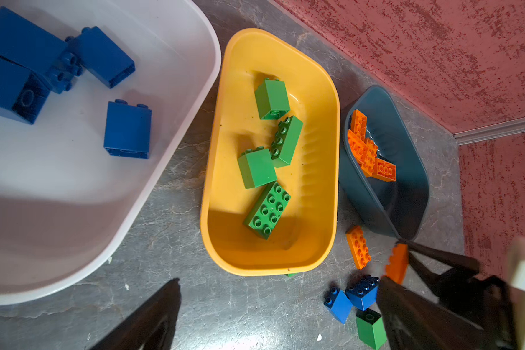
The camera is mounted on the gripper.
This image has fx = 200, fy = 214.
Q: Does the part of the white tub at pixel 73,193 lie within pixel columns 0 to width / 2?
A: yes
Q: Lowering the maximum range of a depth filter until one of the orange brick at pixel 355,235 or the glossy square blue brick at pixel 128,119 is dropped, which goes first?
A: the orange brick
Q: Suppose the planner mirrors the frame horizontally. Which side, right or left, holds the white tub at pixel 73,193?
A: right
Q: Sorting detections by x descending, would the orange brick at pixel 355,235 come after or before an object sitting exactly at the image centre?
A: before
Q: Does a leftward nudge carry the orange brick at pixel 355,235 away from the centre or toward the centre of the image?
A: toward the centre
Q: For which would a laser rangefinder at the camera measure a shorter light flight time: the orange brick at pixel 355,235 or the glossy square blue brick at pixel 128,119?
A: the glossy square blue brick
